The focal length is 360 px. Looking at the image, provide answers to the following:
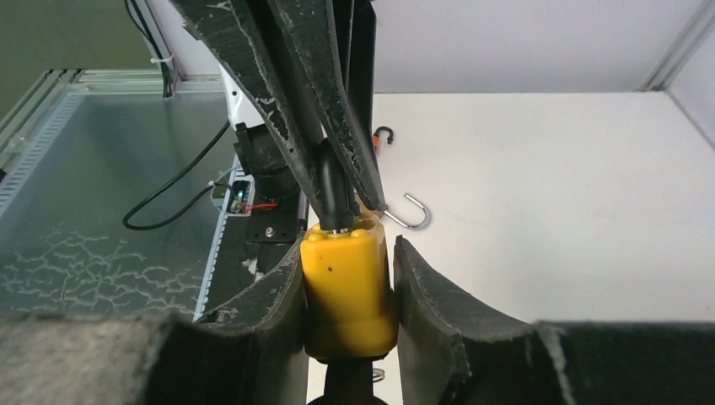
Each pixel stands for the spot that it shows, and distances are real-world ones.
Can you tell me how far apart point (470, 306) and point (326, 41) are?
0.07 m

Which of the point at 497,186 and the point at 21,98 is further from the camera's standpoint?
the point at 21,98

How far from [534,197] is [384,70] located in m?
0.40

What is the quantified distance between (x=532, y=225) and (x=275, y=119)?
1.725 ft

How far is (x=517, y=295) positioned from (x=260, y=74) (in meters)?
0.47

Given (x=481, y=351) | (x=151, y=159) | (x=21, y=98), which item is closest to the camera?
(x=481, y=351)

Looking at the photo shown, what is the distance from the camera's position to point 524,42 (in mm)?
711

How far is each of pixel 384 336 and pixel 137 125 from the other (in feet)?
2.37

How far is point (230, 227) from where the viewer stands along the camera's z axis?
53.1 cm

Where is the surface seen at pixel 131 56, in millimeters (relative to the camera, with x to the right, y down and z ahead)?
(-473, -300, 742)

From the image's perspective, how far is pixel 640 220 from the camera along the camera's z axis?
21.52 inches

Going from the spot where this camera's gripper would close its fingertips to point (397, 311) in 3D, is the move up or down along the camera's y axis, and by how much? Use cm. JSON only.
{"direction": "down", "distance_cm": 1.9}

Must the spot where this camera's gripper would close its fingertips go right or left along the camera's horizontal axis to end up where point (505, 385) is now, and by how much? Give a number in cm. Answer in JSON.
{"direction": "right", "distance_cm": 2.0}

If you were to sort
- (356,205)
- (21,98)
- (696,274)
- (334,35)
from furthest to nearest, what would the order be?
(21,98)
(696,274)
(356,205)
(334,35)

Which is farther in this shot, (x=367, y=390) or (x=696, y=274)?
(x=696, y=274)

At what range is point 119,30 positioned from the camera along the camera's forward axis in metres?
0.74

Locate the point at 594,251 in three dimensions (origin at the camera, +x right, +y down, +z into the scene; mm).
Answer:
(333, 69, 514)

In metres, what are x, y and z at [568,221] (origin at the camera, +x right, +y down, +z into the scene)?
(0.313, 0.028, 0.544)

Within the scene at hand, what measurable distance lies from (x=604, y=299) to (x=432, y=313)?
20.03 inches

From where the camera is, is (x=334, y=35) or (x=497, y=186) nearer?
(x=334, y=35)

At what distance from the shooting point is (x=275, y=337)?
0.07 m

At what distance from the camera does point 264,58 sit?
90 mm

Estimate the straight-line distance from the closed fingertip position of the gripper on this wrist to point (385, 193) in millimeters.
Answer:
428

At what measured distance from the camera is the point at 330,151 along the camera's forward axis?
104 millimetres

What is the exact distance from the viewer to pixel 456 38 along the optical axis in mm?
704

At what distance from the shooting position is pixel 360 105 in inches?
4.86

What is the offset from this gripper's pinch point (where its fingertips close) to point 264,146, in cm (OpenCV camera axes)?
(-11.8, -8.7, 30.1)
